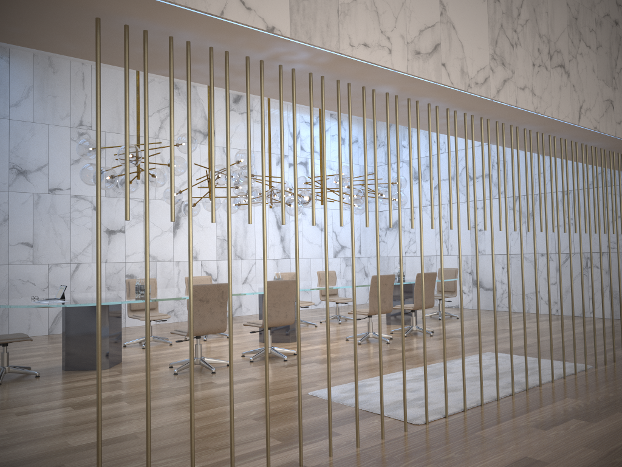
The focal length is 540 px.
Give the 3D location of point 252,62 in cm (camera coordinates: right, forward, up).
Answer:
(-37, 340, 108)

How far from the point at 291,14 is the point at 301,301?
7292 millimetres

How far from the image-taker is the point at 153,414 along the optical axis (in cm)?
445

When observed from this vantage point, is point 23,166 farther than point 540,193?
Yes

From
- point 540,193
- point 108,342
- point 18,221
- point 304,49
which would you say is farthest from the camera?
point 18,221

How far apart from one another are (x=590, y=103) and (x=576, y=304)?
636 cm

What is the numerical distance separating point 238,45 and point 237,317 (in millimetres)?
9125

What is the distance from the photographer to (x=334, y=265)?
13.8 meters

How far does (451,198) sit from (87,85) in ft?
27.1

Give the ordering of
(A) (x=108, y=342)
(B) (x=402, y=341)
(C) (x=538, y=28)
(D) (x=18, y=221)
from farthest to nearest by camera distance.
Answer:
(D) (x=18, y=221), (A) (x=108, y=342), (C) (x=538, y=28), (B) (x=402, y=341)

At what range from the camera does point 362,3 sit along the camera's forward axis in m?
3.42

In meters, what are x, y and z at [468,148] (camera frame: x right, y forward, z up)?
(3.69, 12.62, 2.00)

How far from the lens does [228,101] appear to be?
10.1ft

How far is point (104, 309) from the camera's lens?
6377 millimetres

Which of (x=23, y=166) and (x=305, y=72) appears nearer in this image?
(x=305, y=72)

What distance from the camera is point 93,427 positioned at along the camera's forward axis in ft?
13.5

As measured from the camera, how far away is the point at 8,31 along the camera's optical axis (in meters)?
2.88

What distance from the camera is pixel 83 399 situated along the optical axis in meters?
4.99

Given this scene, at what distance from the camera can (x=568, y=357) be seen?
647cm

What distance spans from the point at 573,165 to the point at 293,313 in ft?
12.0

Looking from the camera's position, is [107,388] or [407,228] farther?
[407,228]

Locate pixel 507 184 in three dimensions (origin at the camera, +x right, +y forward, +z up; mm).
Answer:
(4316, 11833, 1074)

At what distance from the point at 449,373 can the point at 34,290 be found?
7334 millimetres
